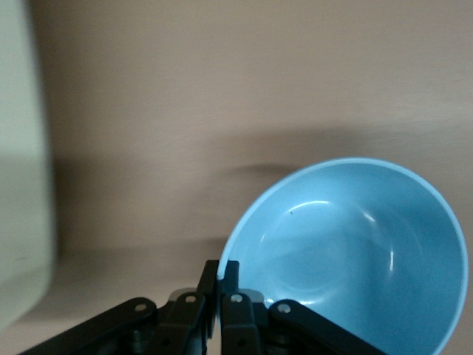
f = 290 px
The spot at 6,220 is 5.9 centimetres above the tabletop.
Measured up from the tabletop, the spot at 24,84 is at 3.7 centimetres.
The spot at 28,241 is 4.6 centimetres above the tabletop.
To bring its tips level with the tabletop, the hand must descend 4.2 centimetres.
